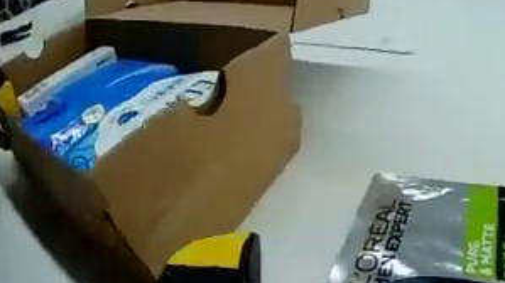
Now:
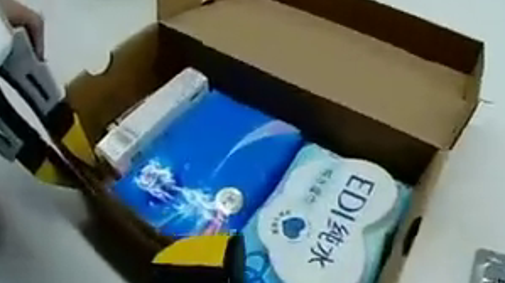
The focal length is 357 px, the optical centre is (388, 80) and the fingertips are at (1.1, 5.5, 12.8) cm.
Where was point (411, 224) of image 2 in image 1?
[218, 87]
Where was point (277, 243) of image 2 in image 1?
[108, 129]
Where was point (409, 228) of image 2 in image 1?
[215, 86]
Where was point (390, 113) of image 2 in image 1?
[244, 23]
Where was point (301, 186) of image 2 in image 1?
[151, 92]
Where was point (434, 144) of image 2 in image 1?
[272, 29]
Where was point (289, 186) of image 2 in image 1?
[142, 93]
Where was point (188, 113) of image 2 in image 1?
[94, 72]
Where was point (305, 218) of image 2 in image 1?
[141, 110]
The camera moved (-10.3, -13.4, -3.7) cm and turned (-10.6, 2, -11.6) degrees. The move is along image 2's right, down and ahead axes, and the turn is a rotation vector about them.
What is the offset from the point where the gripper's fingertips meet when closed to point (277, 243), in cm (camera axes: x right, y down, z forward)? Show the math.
Same point in image 1: (108, 129)
Lens distortion: too large to triangulate
Depth by eye ≈ 19.3 cm
Right of the camera ≈ -6.8 cm
Down from the camera ≈ 9.9 cm
Offset = (right, down, depth) − fingertips = (-6.8, 9.9, 19.3) − (1.1, 5.5, 12.8) = (-7.9, 4.4, 6.5) cm
Between the fingers? no
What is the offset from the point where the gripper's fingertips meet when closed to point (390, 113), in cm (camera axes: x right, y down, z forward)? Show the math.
Same point in image 1: (244, 23)
Lens distortion: large, but it has little effect on this depth
With the camera's turn undone = (244, 23) rotated by (10.6, -2, 11.6) degrees = (243, -81)
Disparity in y = -81 − 113 = -194 px
Pixels from centre = -81 − 80 = -161 px
Depth = (focal length × move down − pixels from centre × move ahead) ÷ disparity = (357 × (-13.4) − (-161) × (-3.7)) ÷ (-194) = (-4783.8 − 595.7) ÷ (-194) = -5379.5 ÷ (-194) = 27.7 cm
Right of the camera = (x − centre x) × depth ÷ focal length = (390 − 388) × 27.7 ÷ 357 = 0.2 cm
Down from the camera = (y − centre y) × depth ÷ focal length = (113 − 80) × 27.7 ÷ 357 = 2.6 cm
Offset = (right, down, depth) − fingertips = (0.2, 2.6, 27.7) − (1.1, 5.5, 12.8) = (-0.9, -2.9, 14.9) cm
Between the fingers? no
